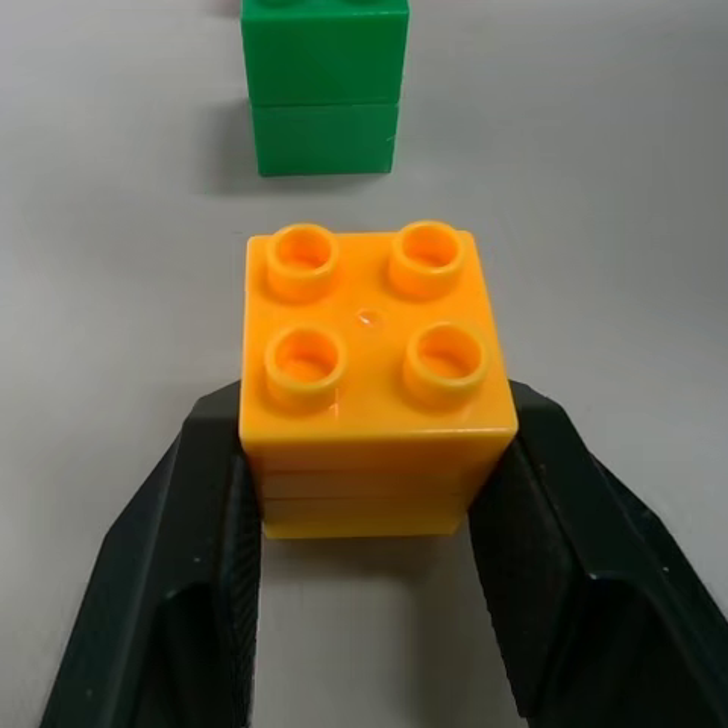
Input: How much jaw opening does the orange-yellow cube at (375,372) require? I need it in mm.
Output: 33 millimetres.
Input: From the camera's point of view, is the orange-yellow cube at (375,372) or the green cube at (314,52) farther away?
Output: The green cube.
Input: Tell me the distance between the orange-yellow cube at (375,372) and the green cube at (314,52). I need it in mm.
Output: 81 millimetres.
